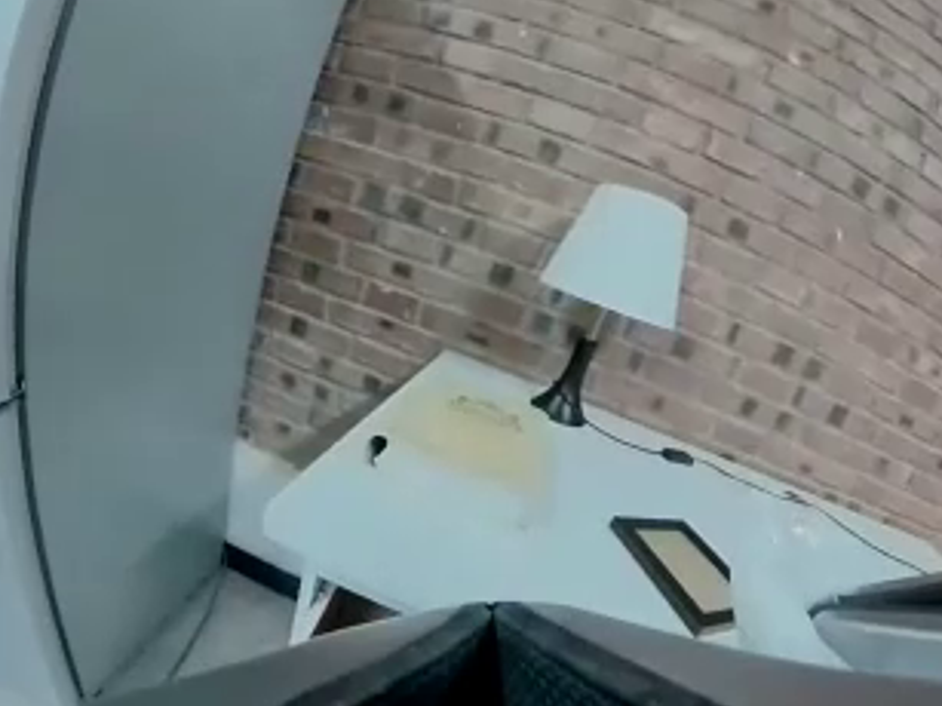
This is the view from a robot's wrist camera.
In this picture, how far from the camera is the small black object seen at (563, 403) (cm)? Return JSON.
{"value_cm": 73.1}
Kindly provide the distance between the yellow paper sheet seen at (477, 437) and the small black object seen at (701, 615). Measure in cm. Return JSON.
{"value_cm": 27.0}
